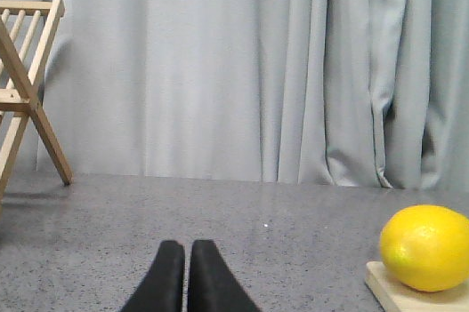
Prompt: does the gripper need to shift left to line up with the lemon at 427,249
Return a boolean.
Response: False

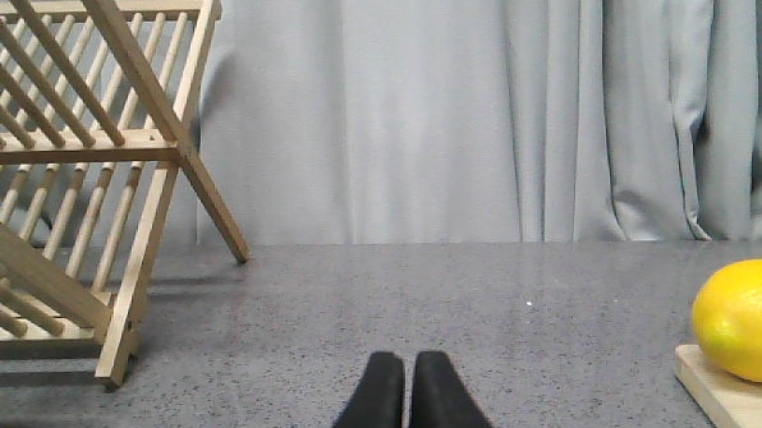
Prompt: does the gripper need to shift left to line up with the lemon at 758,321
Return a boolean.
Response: False

